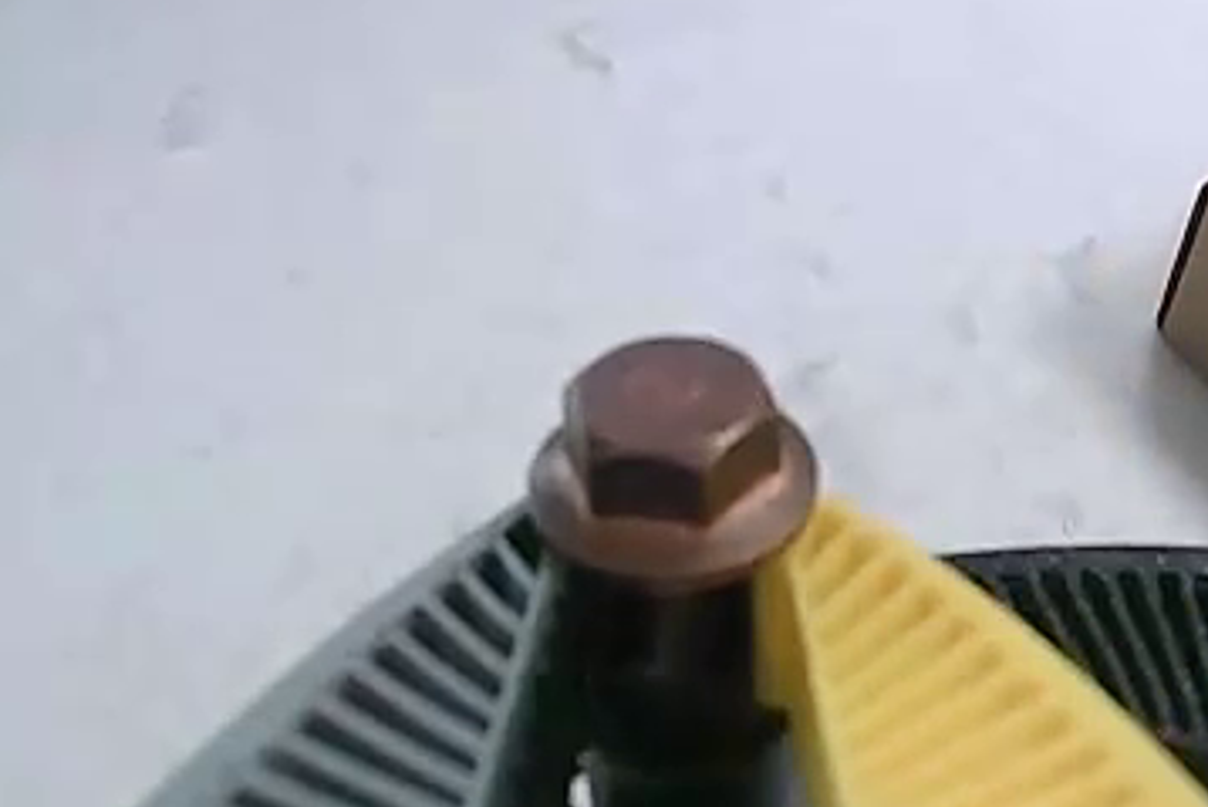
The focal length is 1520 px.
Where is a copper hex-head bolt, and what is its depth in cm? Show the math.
Position in the image: (673, 477)
Endpoints: (566, 415), (803, 522)
Span in the image = sqrt((803 - 566)**2 + (522 - 415)**2) = 260 px
Real span ~ 1.9 cm
Depth = focal length * real span / span in the image = 1520 * 1.9 / 260 = 11.1 cm
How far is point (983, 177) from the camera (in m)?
0.405
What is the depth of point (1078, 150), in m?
0.413
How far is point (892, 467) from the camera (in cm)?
34.1
